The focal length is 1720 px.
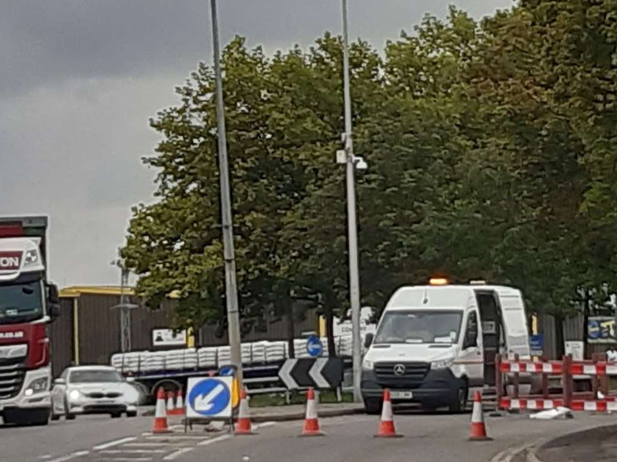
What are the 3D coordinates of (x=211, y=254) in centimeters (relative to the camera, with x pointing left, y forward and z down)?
(287, 5074, 68)

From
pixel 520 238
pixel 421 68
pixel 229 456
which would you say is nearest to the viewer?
pixel 229 456

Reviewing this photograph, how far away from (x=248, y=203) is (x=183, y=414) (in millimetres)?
16584

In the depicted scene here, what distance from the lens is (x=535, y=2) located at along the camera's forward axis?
21741mm

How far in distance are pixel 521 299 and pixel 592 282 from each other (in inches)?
157

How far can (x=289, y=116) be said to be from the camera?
51.2 meters

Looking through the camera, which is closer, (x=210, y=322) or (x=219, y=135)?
(x=219, y=135)

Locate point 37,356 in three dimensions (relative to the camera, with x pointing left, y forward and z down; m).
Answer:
(5.25, 33.18, 2.43)

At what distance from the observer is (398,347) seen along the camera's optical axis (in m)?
36.0

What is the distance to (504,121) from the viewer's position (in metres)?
27.6

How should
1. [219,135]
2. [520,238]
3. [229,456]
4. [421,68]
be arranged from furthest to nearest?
[421,68] > [520,238] > [219,135] > [229,456]

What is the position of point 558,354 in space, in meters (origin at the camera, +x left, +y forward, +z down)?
(-8.06, 55.40, 4.00)

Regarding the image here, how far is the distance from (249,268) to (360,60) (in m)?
8.60

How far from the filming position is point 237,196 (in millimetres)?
51006

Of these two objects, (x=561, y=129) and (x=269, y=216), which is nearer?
(x=561, y=129)

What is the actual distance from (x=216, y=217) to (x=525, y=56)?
82.5 ft

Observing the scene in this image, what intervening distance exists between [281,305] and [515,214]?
10188 mm

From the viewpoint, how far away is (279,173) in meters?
51.5

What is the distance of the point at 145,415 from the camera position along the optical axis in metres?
46.1

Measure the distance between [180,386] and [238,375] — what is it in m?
28.5

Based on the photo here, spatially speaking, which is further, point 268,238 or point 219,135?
point 268,238

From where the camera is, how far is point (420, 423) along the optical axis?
32005 mm

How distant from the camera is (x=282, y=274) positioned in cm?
5005
